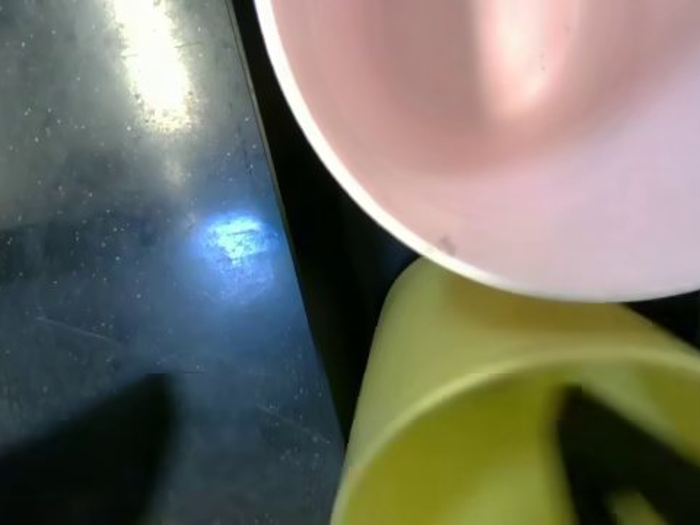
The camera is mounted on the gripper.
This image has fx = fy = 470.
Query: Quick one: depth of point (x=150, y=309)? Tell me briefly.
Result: About 6.1 inches.
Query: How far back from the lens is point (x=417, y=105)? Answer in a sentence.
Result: It's about 5.0 inches away.
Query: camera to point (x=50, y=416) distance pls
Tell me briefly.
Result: 6.7 inches.
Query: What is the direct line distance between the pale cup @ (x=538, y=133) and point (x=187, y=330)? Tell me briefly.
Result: Best guess: 4.9 inches.
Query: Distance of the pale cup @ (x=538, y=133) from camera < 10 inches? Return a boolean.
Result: true
